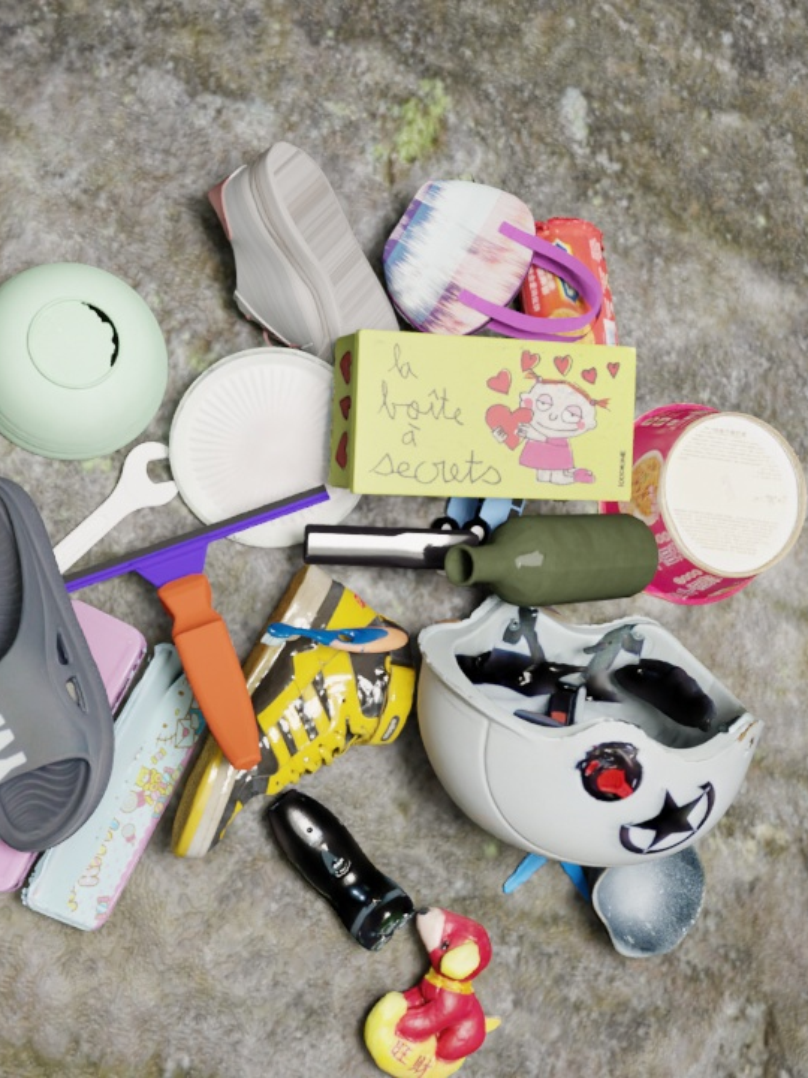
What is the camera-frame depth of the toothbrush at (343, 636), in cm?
98.7
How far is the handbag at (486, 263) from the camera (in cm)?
108.7
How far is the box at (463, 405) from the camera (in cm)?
102.8
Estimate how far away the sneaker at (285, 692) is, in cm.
103.2
